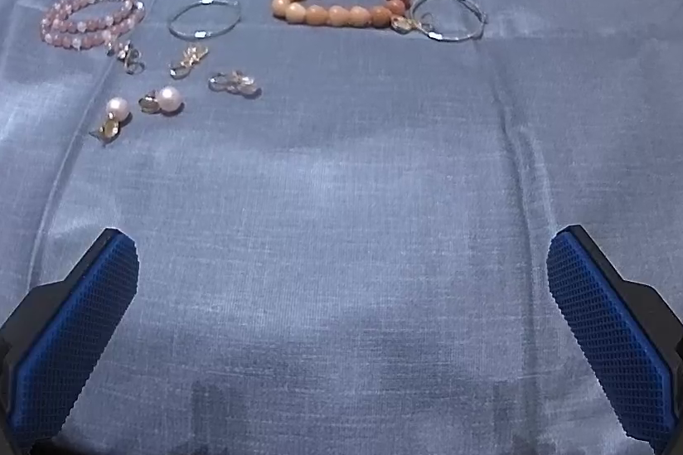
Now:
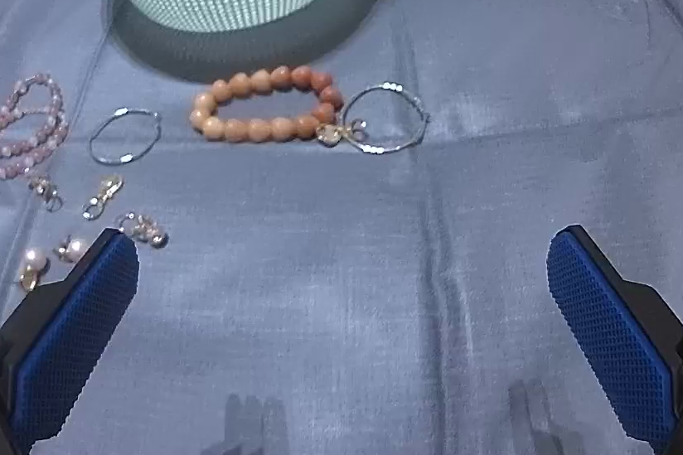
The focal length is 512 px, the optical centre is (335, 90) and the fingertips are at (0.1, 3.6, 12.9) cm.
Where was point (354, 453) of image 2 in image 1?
[452, 278]
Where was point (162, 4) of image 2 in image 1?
out of view
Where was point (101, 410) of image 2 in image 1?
[187, 250]
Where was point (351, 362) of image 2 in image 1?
[446, 192]
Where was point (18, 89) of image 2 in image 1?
out of view
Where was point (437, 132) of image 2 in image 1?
[494, 31]
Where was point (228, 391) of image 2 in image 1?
[326, 222]
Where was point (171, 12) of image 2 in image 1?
out of view
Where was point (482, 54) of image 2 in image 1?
out of view
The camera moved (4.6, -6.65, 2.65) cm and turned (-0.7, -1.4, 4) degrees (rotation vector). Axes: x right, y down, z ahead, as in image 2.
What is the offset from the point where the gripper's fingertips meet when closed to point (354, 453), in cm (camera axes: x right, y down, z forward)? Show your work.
In image 1: (452, 278)
Lens distortion: too large to triangulate
Estimated depth ≈ 14.9 cm
Right of the camera ≈ 0.7 cm
Down from the camera ≈ 13.0 cm
From the fingertips = (right, down, depth) − fingertips = (0.7, 13.0, 14.9) − (0.1, 3.6, 12.9) = (0.6, 9.4, 2.0) cm
Between the fingers? no
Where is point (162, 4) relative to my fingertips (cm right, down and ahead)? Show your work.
In image 1: out of view, so can't triangulate
Estimated depth ≈ 28.8 cm
Right of the camera ≈ -10.3 cm
Down from the camera ≈ -5.1 cm
From the fingertips = (right, down, depth) − fingertips = (-10.3, -5.1, 28.8) − (0.1, 3.6, 12.9) = (-10.4, -8.7, 15.9) cm
Between the fingers? no
